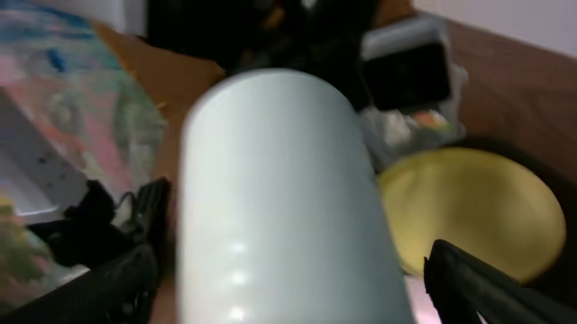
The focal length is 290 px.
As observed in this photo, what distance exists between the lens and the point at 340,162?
8.7cm

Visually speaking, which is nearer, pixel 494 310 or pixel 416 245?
pixel 494 310

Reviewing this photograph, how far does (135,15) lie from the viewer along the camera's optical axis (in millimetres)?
197

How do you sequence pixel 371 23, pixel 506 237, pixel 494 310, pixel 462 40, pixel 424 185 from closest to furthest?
pixel 494 310
pixel 371 23
pixel 506 237
pixel 424 185
pixel 462 40

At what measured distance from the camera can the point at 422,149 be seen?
0.42 meters

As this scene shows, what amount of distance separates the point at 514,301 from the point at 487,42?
2.170 feet

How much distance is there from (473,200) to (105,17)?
15.64 inches

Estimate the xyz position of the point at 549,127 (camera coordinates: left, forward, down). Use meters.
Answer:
(-0.340, 0.374, -0.043)

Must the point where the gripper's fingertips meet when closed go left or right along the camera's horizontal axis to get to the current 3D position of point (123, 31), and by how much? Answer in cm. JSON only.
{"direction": "left", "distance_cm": 11.3}

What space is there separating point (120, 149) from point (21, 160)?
2.904ft

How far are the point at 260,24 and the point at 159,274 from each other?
0.41 m

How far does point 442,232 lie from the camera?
324 mm

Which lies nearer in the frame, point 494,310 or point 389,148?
point 494,310

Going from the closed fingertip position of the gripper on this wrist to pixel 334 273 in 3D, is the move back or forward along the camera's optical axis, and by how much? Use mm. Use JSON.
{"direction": "back", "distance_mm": 27}

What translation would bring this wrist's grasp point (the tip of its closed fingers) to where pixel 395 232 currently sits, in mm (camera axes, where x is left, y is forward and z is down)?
(-130, 251, 51)

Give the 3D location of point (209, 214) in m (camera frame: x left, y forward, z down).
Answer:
(0.021, 0.081, 0.015)

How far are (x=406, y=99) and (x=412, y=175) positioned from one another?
0.825 feet

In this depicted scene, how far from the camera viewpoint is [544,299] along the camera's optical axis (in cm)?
6.1

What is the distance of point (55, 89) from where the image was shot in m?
0.98

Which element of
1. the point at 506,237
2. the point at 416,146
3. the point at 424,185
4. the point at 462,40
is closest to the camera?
the point at 506,237

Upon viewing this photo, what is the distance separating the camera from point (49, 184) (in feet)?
1.09

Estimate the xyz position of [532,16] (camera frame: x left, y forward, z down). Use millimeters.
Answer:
(-409, 481, -239)

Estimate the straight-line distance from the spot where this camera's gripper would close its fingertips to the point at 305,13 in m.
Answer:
0.18

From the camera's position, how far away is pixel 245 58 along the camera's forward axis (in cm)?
21.3

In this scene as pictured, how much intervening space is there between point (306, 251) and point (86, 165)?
1238mm

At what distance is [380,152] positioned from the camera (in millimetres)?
444

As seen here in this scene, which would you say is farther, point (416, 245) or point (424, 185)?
point (424, 185)
